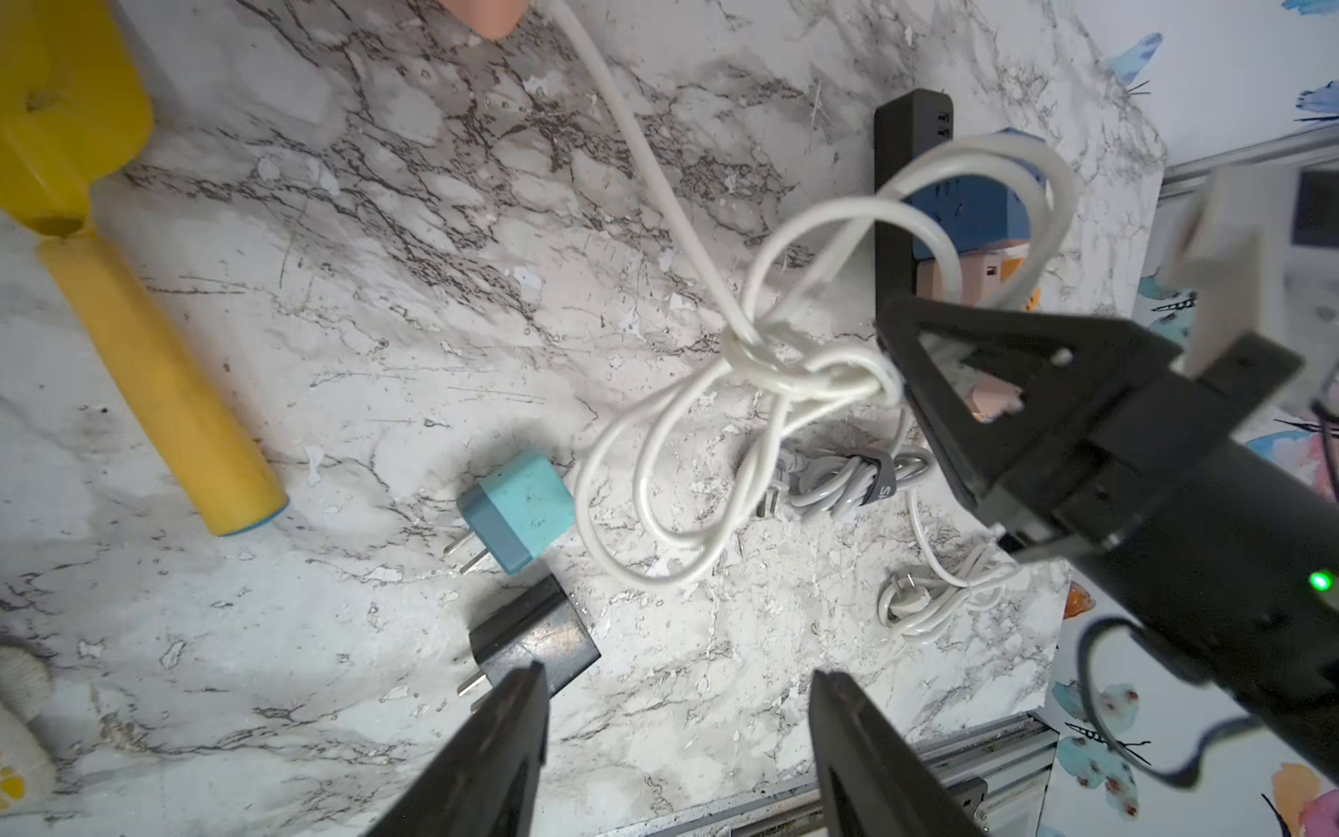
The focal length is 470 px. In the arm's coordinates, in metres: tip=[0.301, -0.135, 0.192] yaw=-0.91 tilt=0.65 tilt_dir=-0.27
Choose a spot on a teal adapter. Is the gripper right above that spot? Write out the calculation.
Teal adapter: at (519, 509)
Spot straight below the gripper: (508, 511)
Error right in the image ≈ 0.005 m
Error up in the image ≈ 0.001 m
Image right, in the arm's axes = (cos(yaw), sin(yaw)) = (cos(-0.91), sin(-0.91)) = (0.614, -0.790)
Image up, in the arm's axes = (-sin(yaw), cos(yaw)) = (0.790, 0.614)
Move = error right · image right + error up · image up = 0.005 · (0.614, -0.790) + 0.001 · (0.790, 0.614) = (0.004, -0.003) m
New position = tip + move = (0.301, -0.135) + (0.004, -0.003) = (0.305, -0.138) m
Distance to move = √(0.004² + (-0.003)²) = 0.005 m
Lined up (within 0.02 m)? 0.005 < 0.02, so yes
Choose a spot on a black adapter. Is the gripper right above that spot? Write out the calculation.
Black adapter: at (537, 645)
Spot straight below the gripper: (508, 511)
Error right in the image ≈ 0.012 m
Error up in the image ≈ -0.066 m
Image right, in the arm's axes = (cos(yaw), sin(yaw)) = (cos(-0.91), sin(-0.91)) = (0.614, -0.790)
Image up, in the arm's axes = (-sin(yaw), cos(yaw)) = (0.790, 0.614)
Move = error right · image right + error up · image up = 0.012 · (0.614, -0.790) + (-0.066) · (0.790, 0.614) = (-0.045, -0.050) m
New position = tip + move = (0.301, -0.135) + (-0.045, -0.050) = (0.256, -0.185) m
Distance to move = √((-0.045)² + (-0.050)²) = 0.067 m
Lined up (within 0.02 m)? 0.067 ≥ 0.02, so no
